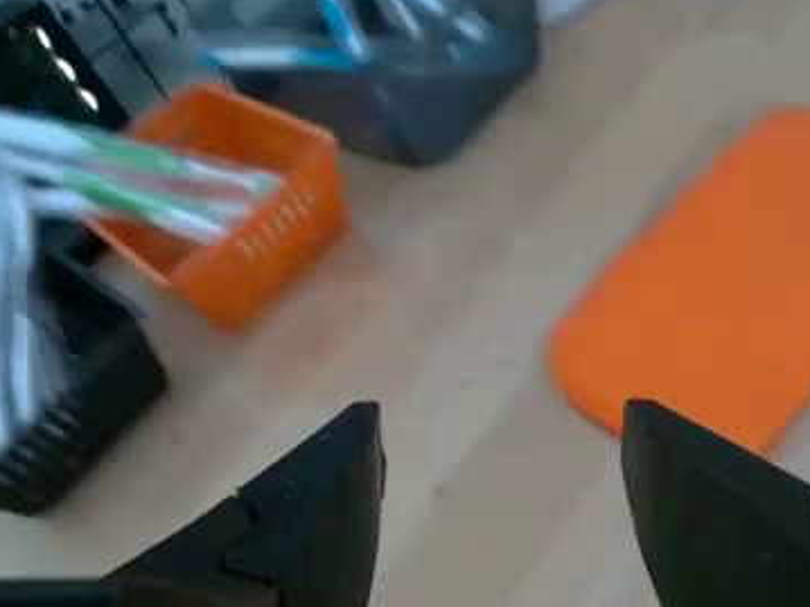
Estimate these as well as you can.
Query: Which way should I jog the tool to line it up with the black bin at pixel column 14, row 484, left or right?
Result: Going by the photo, left.
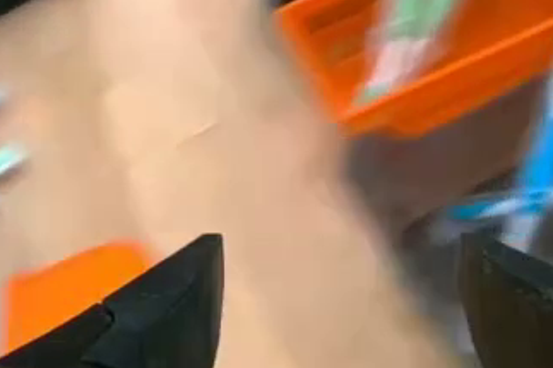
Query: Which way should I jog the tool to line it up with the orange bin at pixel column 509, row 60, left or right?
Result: Going by the photo, right.
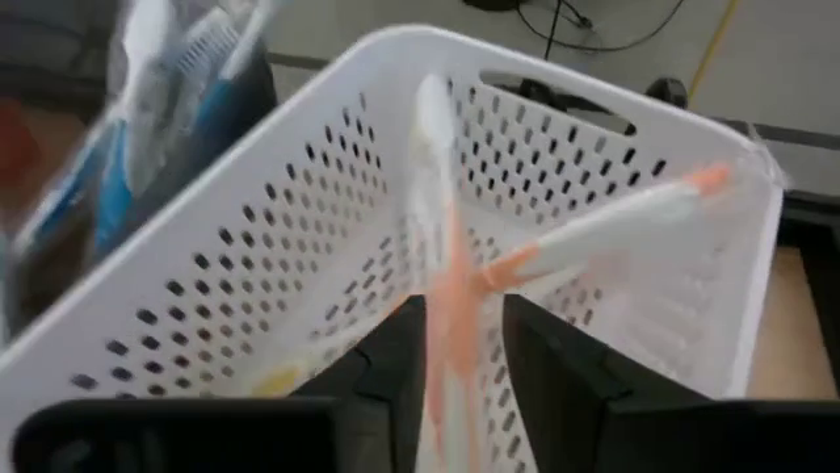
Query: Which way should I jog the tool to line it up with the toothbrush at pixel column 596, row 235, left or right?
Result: Going by the photo, right.
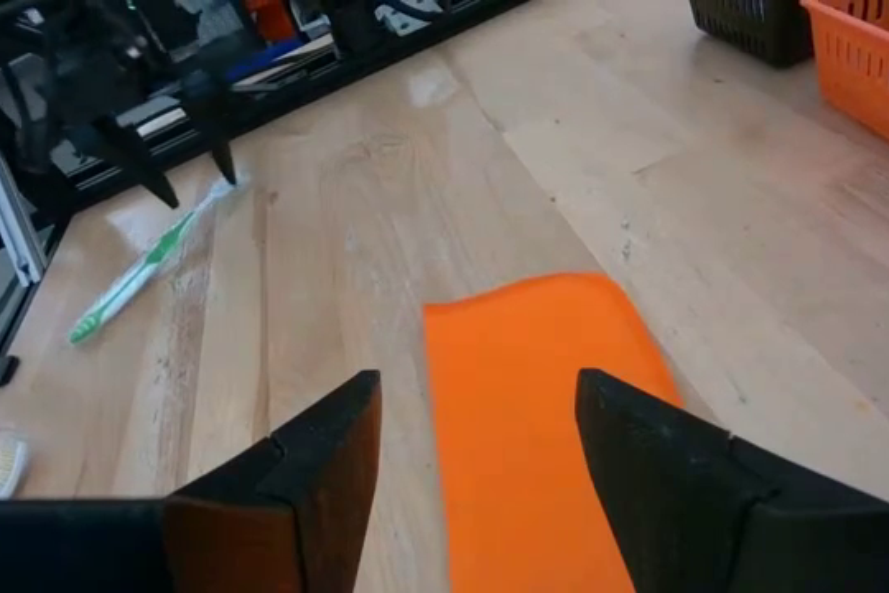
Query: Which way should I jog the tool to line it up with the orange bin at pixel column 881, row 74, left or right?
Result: Going by the photo, right.
